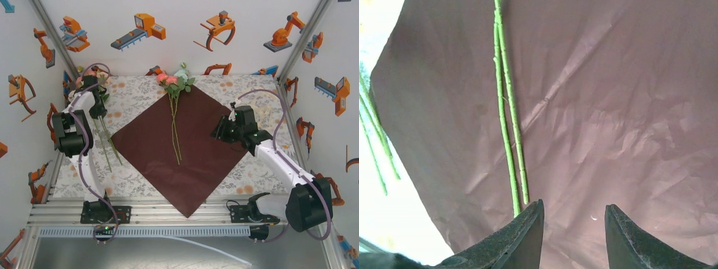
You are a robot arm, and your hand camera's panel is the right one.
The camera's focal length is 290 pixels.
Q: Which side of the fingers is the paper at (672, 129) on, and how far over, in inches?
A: Right by 3.1 in.
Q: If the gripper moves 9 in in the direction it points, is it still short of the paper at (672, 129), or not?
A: No.
